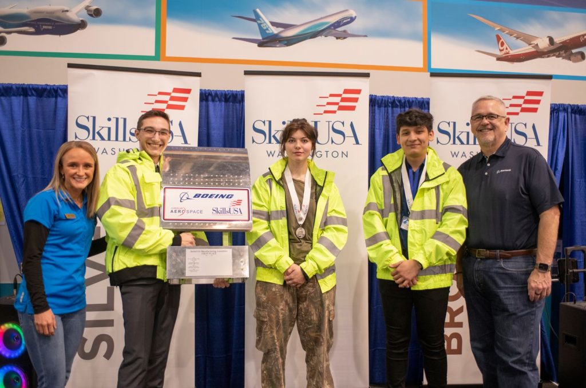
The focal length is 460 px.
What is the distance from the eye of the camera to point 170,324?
8.07 ft

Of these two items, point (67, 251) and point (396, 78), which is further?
point (396, 78)

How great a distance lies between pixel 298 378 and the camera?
3.34 meters

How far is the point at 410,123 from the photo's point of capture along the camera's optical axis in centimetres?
267

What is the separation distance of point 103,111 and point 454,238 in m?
2.52

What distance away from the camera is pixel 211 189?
2.29 m

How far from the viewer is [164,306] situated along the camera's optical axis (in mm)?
2414

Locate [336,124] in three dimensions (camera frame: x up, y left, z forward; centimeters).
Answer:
(51, -32, 340)

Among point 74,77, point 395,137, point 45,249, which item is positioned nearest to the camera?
point 45,249

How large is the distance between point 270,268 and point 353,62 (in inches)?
99.8

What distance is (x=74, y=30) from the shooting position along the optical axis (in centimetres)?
412

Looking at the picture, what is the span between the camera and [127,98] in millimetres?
3342

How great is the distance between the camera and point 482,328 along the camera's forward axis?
8.71ft

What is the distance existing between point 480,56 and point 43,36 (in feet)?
13.5

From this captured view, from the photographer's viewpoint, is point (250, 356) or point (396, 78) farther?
point (396, 78)

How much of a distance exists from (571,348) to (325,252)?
69.1 inches

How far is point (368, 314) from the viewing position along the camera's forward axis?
387cm

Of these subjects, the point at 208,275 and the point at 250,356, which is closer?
the point at 208,275

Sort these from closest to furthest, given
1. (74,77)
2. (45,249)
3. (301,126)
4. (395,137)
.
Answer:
(45,249) < (301,126) < (74,77) < (395,137)

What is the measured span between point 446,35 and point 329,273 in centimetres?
304

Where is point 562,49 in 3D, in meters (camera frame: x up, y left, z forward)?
(1.47, -2.75, 4.71)

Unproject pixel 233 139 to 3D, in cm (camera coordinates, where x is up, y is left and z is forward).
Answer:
(46, 50, 389)

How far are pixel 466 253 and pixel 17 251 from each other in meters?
3.28
